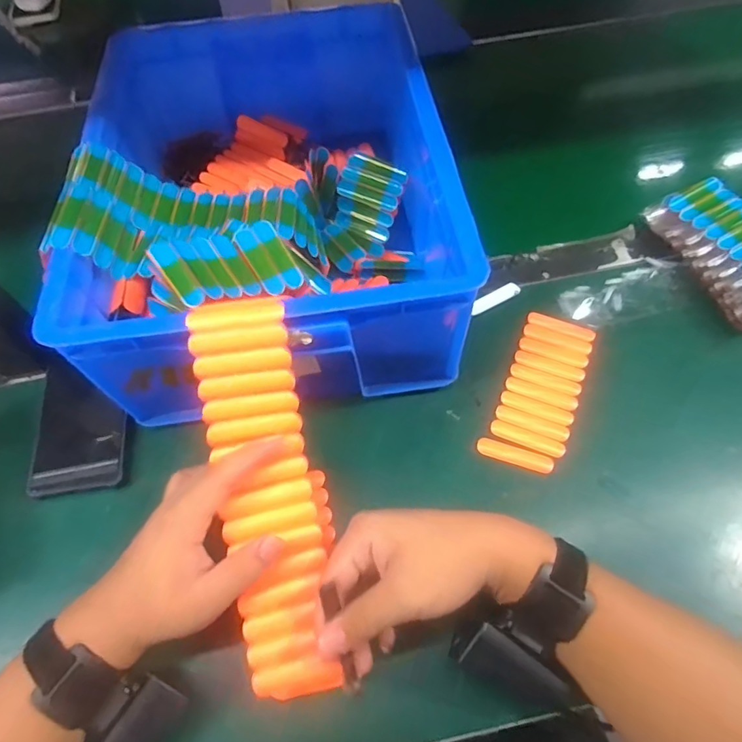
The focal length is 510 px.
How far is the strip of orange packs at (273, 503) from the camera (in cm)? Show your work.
Endpoints: (234, 300), (310, 695)
Physical size ≈ 26.7 cm
Size in the image = √((310 - 234)² + (695 - 300)²) = 402 px
Depth = focal length · physical size / size in the image = 510 · 26.7 / 402 = 33.9 cm
